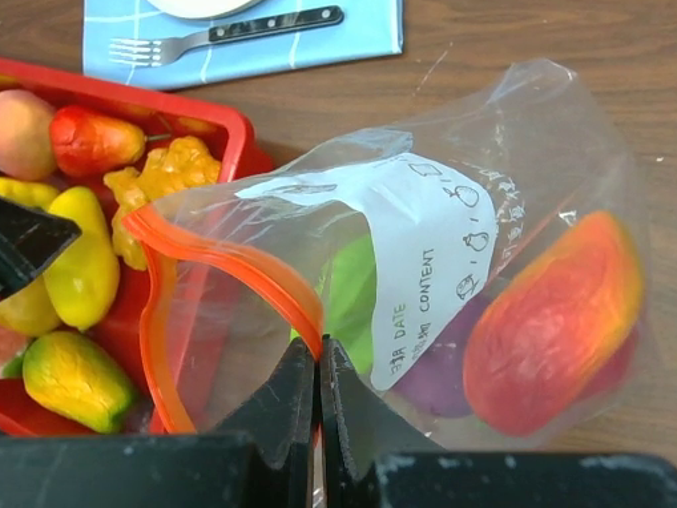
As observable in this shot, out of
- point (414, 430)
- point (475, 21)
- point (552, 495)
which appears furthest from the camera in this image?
point (475, 21)

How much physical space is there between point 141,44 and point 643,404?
489 millimetres

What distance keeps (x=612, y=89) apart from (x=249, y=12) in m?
0.282

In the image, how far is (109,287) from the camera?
0.443 m

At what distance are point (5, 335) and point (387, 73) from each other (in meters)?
0.401

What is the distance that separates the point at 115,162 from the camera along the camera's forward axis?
0.449 metres

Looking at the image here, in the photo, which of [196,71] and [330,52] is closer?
[330,52]

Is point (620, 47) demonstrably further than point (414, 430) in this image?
Yes

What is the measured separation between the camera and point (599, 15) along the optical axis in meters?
0.350

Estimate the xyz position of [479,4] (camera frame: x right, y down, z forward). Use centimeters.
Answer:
(9.8, -17.4, 37.8)

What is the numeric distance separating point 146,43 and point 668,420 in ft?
1.639

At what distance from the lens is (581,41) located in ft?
1.156

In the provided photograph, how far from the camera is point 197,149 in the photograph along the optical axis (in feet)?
1.379

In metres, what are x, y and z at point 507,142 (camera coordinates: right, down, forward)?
(0.108, -0.071, 0.343)

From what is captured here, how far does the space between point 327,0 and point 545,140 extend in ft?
0.662

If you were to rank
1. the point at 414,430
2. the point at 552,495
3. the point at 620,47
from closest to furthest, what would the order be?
the point at 552,495
the point at 414,430
the point at 620,47

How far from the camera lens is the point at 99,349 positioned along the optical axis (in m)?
0.436

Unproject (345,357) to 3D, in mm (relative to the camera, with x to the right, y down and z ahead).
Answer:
(2, 25, 127)

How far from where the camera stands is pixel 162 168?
431mm

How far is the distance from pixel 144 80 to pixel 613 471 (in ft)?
1.667

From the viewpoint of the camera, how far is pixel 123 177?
45.0cm

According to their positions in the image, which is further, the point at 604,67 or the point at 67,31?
the point at 67,31

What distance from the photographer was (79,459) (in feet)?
0.102
